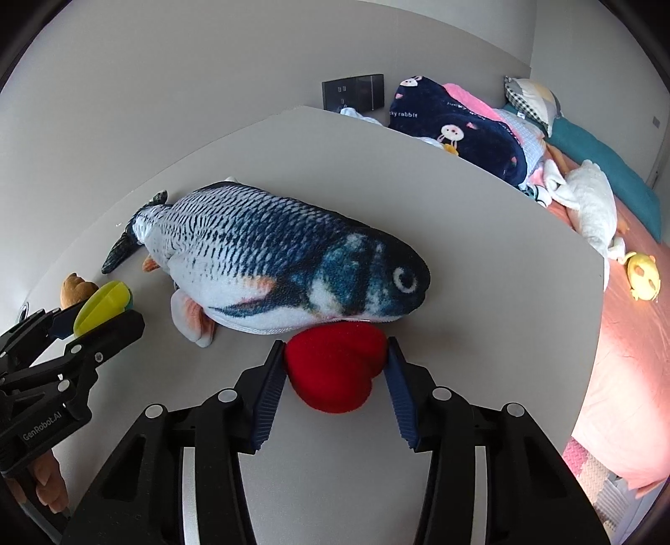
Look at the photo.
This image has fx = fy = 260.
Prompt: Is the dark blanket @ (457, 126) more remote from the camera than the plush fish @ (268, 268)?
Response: Yes

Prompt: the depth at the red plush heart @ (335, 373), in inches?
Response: About 3.7 in

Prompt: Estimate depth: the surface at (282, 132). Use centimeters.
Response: About 29.8 cm

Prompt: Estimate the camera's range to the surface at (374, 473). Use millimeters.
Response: About 95 mm

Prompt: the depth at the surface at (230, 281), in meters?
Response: About 0.112 m

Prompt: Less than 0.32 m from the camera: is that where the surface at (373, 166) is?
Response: Yes

